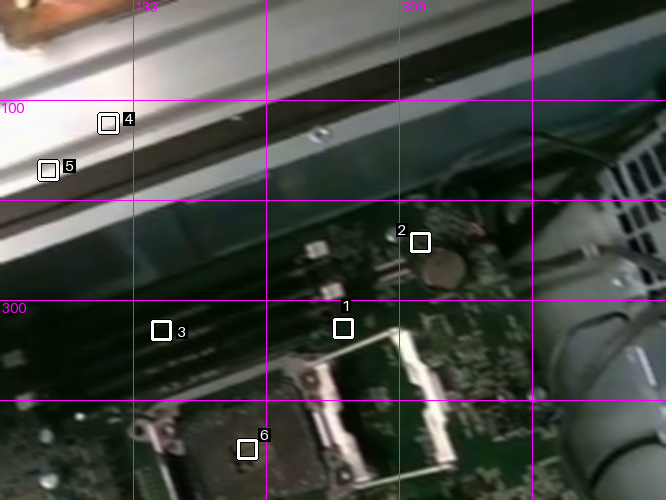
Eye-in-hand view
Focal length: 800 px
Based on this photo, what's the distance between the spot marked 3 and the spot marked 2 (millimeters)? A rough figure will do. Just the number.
130
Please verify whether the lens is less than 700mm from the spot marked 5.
yep
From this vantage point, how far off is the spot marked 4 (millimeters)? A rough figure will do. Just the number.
412
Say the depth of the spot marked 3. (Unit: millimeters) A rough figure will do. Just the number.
371
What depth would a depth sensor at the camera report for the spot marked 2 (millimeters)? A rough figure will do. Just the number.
389
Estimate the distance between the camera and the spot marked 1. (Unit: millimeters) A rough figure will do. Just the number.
378
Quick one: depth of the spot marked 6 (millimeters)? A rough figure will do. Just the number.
362
